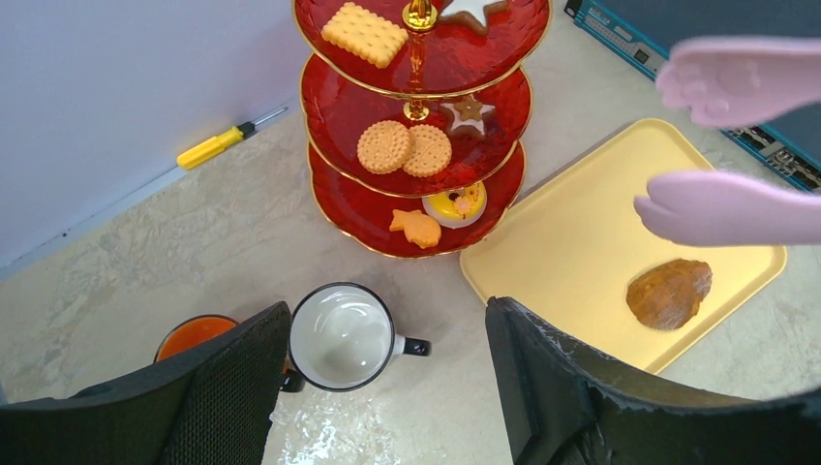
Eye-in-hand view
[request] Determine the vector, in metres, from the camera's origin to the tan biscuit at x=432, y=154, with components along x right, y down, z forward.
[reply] (0.013, -0.069, 0.349)
